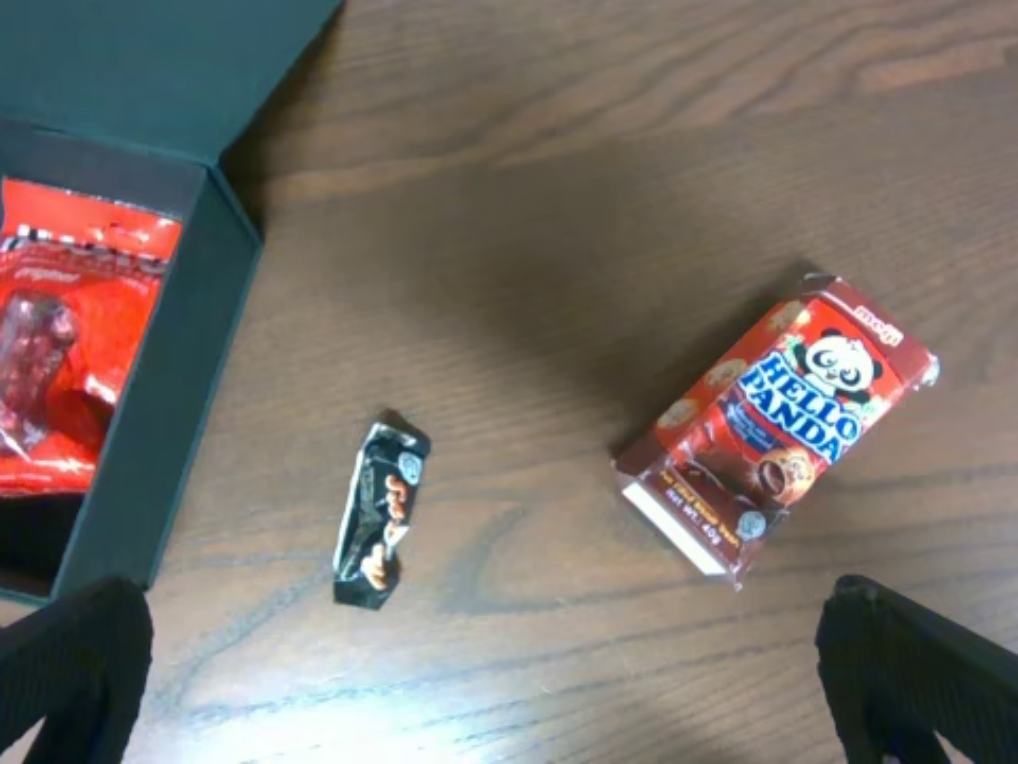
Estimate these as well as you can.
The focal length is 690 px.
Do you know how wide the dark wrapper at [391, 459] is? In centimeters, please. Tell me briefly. The dark wrapper at [391, 459] is roughly 3.1 centimeters across.
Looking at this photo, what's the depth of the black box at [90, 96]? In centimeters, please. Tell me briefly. The black box at [90, 96] sits 29.2 centimeters from the camera.
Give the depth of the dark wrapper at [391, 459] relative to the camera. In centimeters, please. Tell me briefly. The dark wrapper at [391, 459] is at a depth of 31.8 centimeters.
